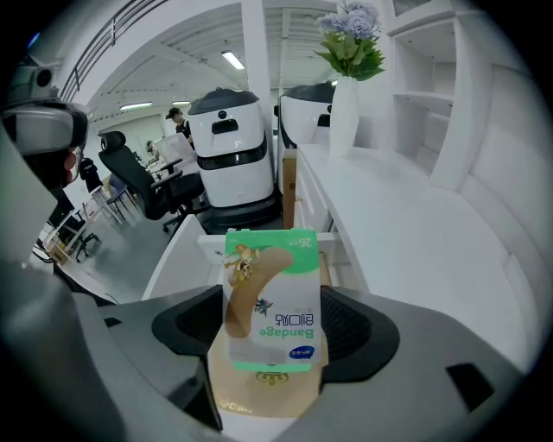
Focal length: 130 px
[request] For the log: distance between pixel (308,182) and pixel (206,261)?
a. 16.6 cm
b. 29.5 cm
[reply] b
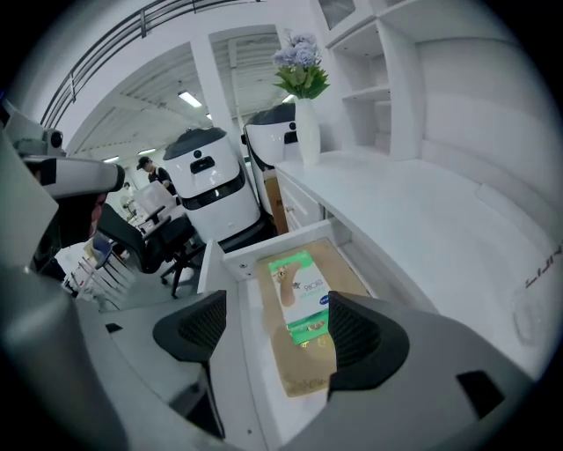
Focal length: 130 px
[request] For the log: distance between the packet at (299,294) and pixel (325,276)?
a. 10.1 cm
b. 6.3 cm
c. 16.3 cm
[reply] b
